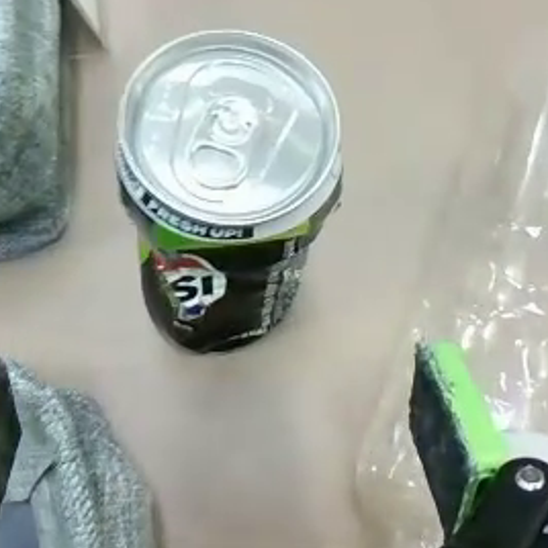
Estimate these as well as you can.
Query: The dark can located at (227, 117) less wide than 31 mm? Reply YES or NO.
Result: NO
